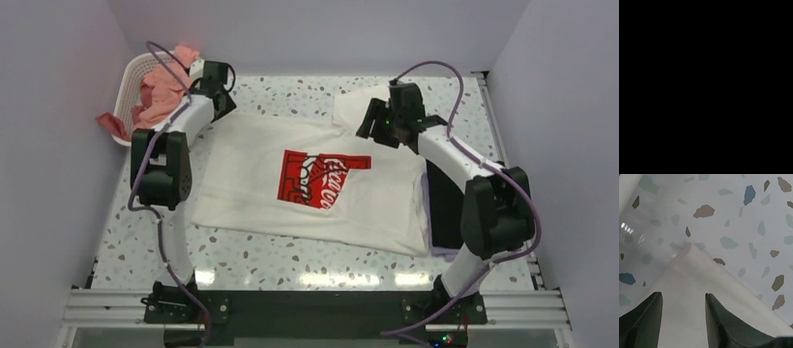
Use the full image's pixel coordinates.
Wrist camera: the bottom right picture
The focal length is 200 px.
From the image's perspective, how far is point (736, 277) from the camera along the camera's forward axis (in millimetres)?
216

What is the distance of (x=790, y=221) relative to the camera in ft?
0.751

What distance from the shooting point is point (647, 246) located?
0.192m

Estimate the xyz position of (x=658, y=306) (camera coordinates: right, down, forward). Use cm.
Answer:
(-3.1, 3.0, 12.6)

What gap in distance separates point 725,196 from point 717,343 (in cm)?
16.4

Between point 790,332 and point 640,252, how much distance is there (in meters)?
0.194

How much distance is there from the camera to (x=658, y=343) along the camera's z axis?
0.655 feet

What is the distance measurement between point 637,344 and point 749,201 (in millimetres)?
185

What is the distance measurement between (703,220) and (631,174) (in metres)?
0.106

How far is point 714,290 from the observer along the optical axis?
0.693 ft

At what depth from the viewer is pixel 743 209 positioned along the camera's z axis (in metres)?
0.214

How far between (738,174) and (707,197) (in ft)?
0.137

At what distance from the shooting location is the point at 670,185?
0.195m

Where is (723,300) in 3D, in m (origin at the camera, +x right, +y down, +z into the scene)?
(0.019, 0.043, 0.214)

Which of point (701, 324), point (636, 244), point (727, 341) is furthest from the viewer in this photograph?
point (701, 324)

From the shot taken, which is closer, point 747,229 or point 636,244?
point 636,244

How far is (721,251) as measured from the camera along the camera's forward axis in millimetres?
211

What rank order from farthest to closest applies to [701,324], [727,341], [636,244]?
[701,324]
[636,244]
[727,341]

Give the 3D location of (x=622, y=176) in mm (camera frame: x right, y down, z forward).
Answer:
(-45, -45, 104)

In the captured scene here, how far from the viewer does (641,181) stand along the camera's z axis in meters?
0.188

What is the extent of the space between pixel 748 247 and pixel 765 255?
22 millimetres

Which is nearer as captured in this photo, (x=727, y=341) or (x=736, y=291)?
(x=727, y=341)

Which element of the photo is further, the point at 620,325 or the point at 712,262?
the point at 712,262
